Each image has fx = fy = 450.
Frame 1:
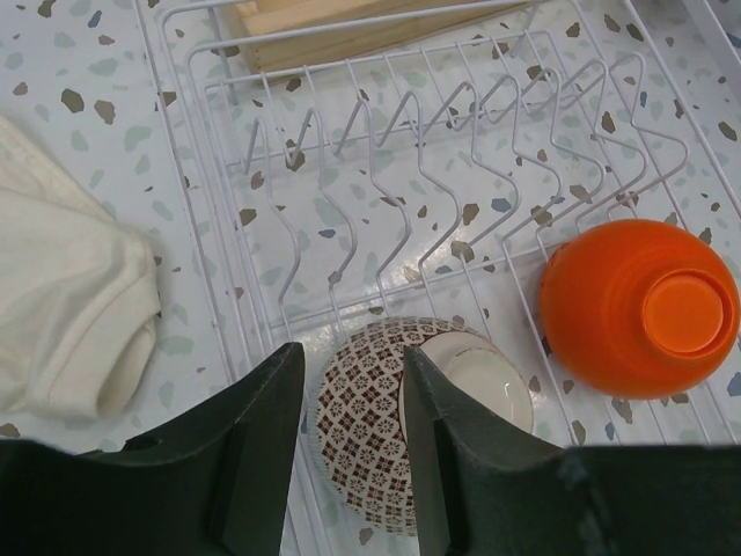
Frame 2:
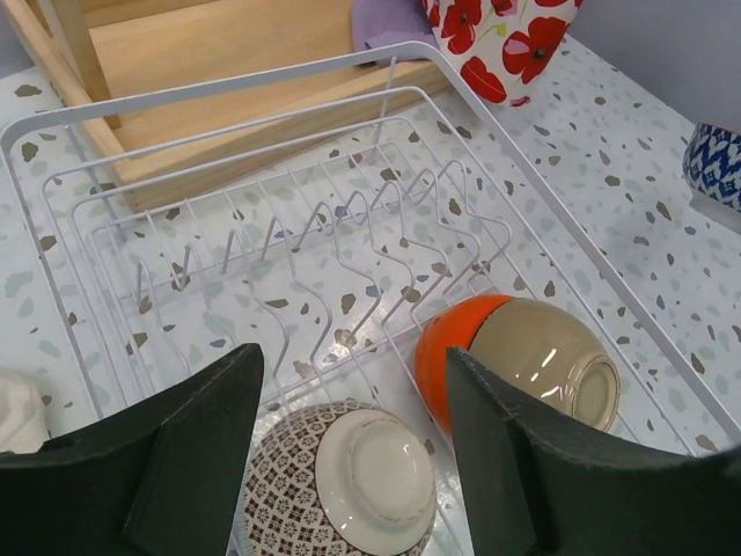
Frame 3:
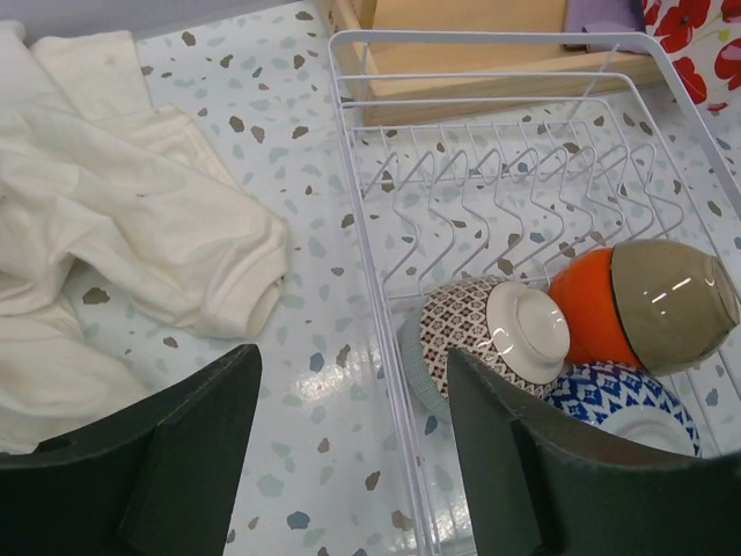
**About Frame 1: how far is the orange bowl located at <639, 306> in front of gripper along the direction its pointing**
0.064 m

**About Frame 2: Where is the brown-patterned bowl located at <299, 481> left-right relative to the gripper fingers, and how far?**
0.031 m left

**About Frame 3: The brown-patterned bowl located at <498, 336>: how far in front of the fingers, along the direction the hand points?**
0.087 m

